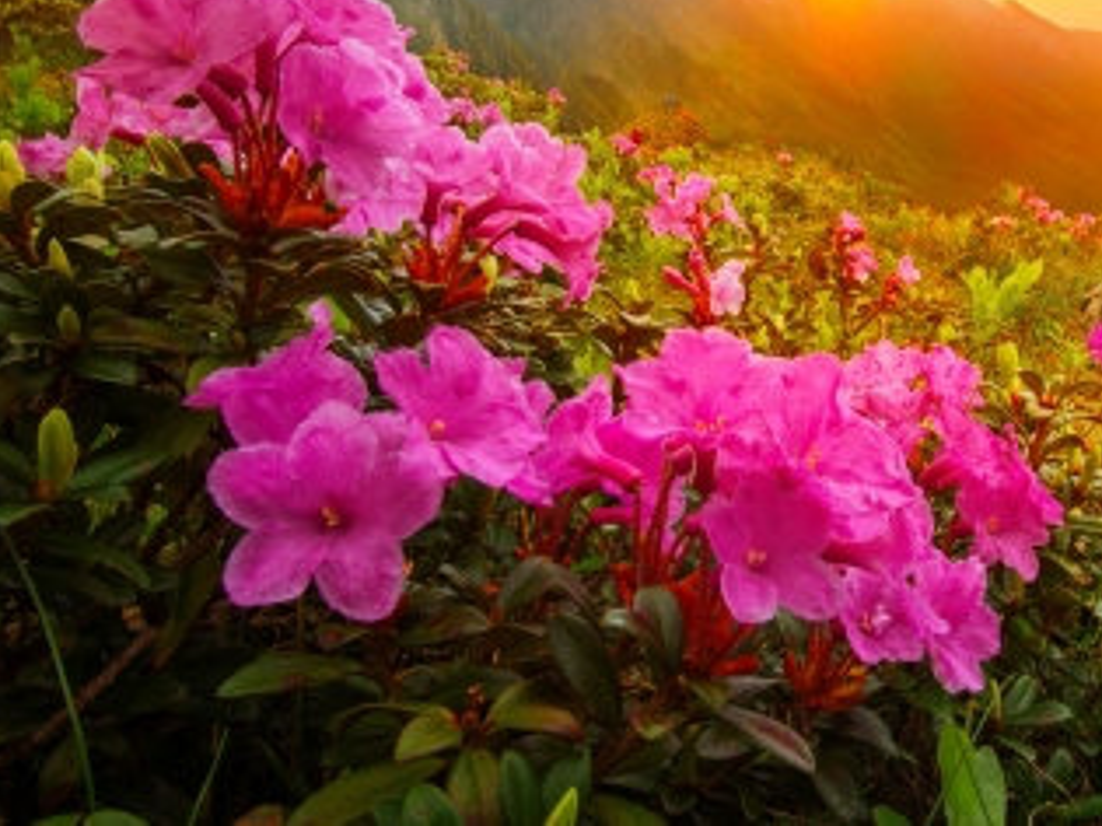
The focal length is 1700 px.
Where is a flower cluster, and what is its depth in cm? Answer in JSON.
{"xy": [330, 120], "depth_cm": 39.5}
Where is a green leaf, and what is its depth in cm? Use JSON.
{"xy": [285, 673], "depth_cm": 36.8}
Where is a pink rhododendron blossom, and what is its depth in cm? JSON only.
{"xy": [327, 512], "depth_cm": 34.8}
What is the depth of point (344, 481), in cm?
34.5
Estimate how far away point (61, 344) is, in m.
0.403
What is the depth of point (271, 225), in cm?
40.4
